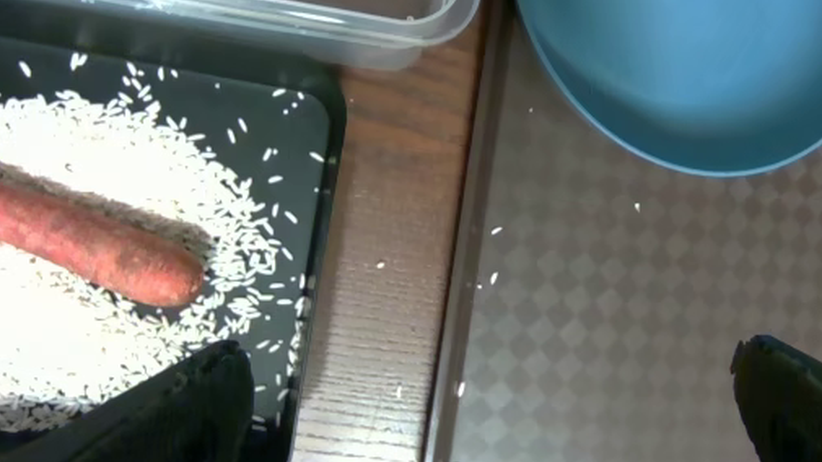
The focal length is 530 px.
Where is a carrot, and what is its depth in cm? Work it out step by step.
Pixel: (121, 257)
Edge pixels: (67, 268), (91, 210)
Size in the image = √((91 − 67)² + (268 − 210)²) = 63 px
Real size ≈ 2.5 cm
Distance from the camera = focal length × real size / size in the image = 530 × 2.5 / 63 = 21.0 cm
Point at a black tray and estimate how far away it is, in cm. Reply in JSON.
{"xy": [20, 30], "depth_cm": 22.5}
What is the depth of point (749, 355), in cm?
9.3
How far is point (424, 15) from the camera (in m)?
0.265
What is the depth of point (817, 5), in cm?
28.7
